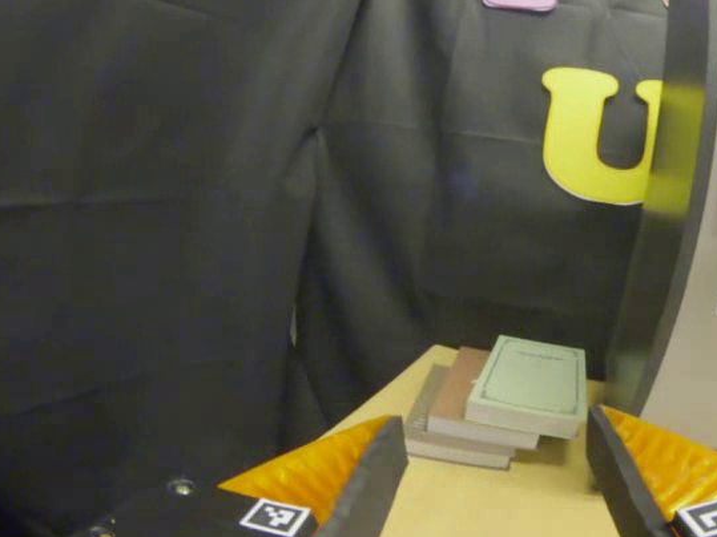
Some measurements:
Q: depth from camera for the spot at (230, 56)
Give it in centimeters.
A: about 84.2 centimeters
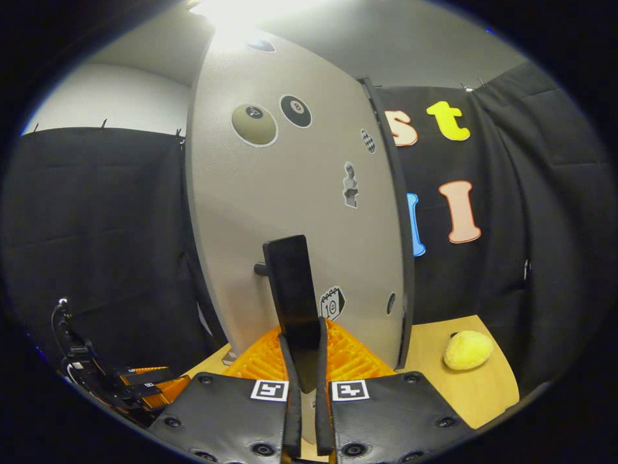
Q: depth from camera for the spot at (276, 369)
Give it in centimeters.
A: about 7.4 centimeters
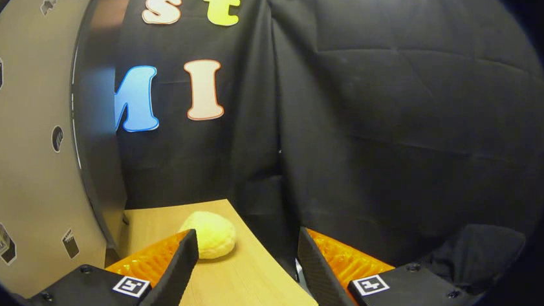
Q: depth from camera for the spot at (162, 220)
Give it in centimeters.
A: about 67.1 centimeters
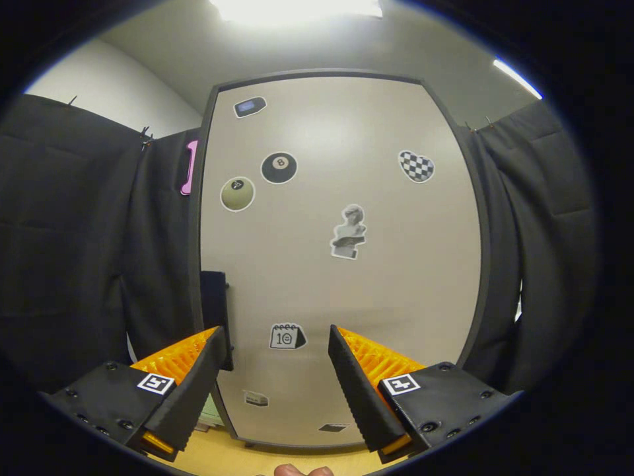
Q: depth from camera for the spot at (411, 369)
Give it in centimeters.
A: about 8.4 centimeters
